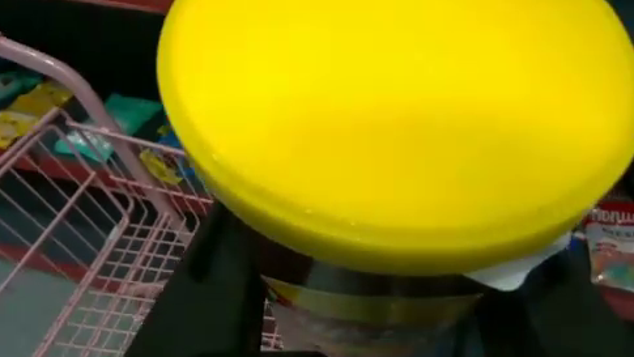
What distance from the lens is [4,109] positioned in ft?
3.615

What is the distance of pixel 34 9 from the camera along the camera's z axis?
1048mm

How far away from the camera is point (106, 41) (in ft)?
3.441

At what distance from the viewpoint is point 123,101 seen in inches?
41.74

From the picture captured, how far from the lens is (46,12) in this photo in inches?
41.11

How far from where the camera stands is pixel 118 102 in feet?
3.481

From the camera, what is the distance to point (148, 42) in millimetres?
1001

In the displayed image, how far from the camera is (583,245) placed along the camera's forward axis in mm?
727
